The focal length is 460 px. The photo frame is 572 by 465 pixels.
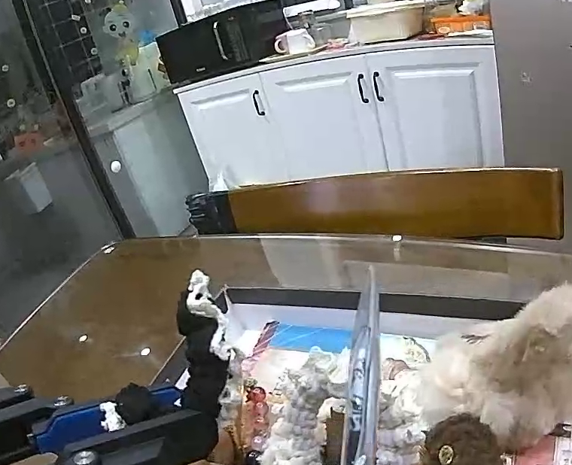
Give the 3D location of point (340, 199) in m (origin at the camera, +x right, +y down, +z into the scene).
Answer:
(0.063, -0.040, 0.544)

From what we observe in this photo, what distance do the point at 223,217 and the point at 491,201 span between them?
1.076 feet

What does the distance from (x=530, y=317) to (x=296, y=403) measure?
0.334 ft

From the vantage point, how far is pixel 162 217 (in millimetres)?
2229

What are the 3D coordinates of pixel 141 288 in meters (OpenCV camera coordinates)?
(-0.159, 0.055, 0.490)

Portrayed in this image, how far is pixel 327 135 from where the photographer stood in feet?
5.796

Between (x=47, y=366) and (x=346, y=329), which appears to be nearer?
(x=346, y=329)

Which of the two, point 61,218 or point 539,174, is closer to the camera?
point 539,174

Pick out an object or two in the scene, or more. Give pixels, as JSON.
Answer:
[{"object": "clear packet", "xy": [365, 384]}]

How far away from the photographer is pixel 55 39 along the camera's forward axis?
5.073 ft

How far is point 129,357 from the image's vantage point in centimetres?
38.5

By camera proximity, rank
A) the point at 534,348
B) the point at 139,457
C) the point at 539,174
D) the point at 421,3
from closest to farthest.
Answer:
the point at 139,457, the point at 534,348, the point at 539,174, the point at 421,3

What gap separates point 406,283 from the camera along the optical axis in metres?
0.354

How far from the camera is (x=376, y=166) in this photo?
173.9 centimetres

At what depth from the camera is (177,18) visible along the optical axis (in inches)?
82.68

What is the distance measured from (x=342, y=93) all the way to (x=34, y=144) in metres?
1.158

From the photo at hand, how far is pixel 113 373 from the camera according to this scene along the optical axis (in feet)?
1.214

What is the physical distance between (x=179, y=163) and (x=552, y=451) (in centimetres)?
225.1
